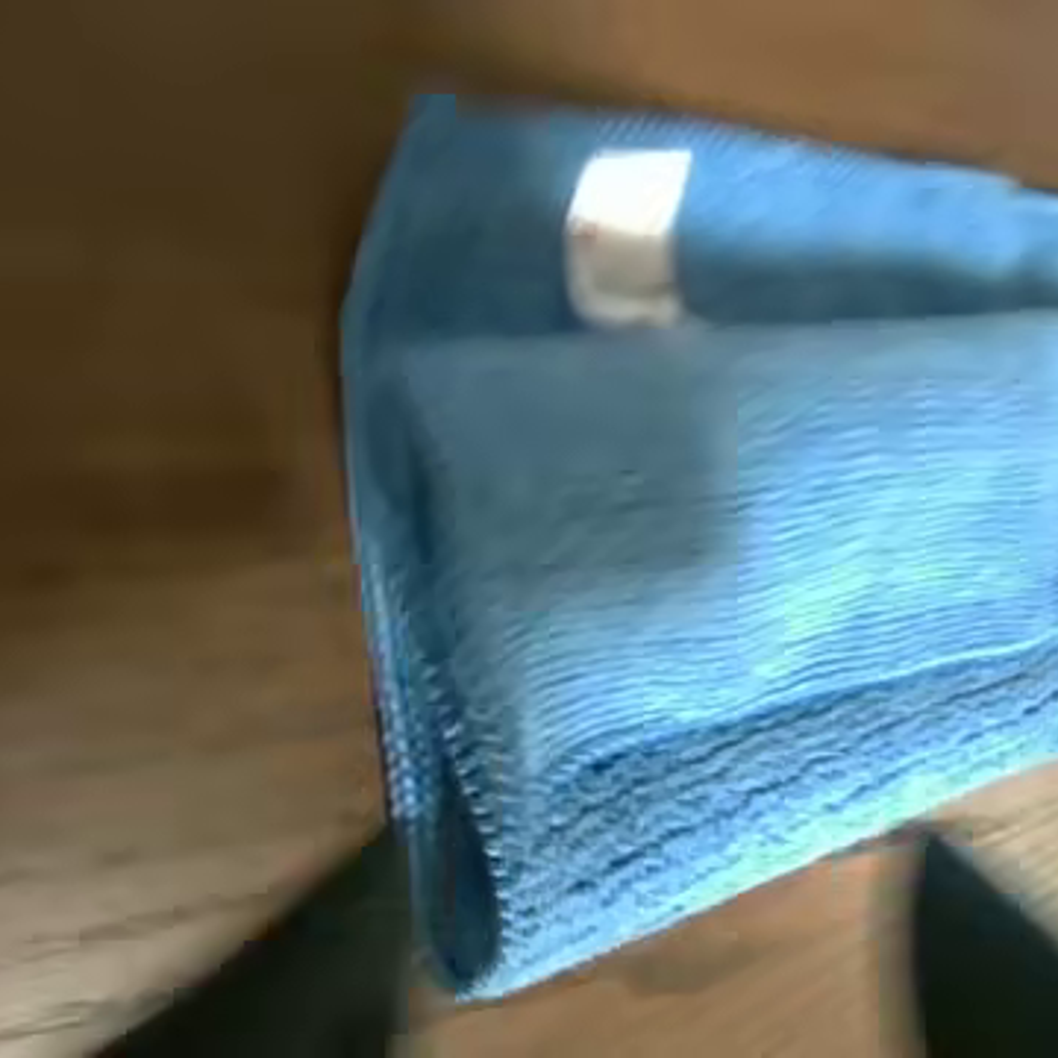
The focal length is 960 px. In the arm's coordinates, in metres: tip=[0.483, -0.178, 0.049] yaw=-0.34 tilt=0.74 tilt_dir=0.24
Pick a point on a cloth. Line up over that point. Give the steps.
Cloth: at (809, 548)
Spot straight below the gripper: (447, 754)
Gap right in the image ≈ 0.060 m
Gap up in the image ≈ 0.025 m
Image right, in the arm's axes = (cos(yaw), sin(yaw)) = (cos(-0.34), sin(-0.34)) = (0.943, -0.333)
Image up, in the arm's axes = (-sin(yaw), cos(yaw)) = (0.333, 0.943)
Move = gap right * image right + gap up * image up = 0.060 * (0.943, -0.333) + 0.025 * (0.333, 0.943) = (0.065, 0.004) m
New position = tip + move = (0.483, -0.178) + (0.065, 0.004) = (0.548, -0.174) m
Length of the move = sqrt(0.065^2 + 0.004^2) = 0.065 m
Lined up to begin with (within 0.02 m)? 0.065 >= 0.02, so no
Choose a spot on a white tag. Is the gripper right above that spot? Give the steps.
White tag: at (621, 277)
Spot straight below the gripper: (447, 754)
Gap right in the image ≈ 0.036 m
Gap up in the image ≈ 0.070 m
Image right, in the arm's axes = (cos(yaw), sin(yaw)) = (cos(-0.34), sin(-0.34)) = (0.943, -0.333)
Image up, in the arm's axes = (-sin(yaw), cos(yaw)) = (0.333, 0.943)
Move = gap right * image right + gap up * image up = 0.036 * (0.943, -0.333) + 0.070 * (0.333, 0.943) = (0.057, 0.054) m
New position = tip + move = (0.483, -0.178) + (0.057, 0.054) = (0.540, -0.124) m
Length of the move = sqrt(0.057^2 + 0.054^2) = 0.079 m
Lined up (within 0.02 m)? 0.079 >= 0.02, so no
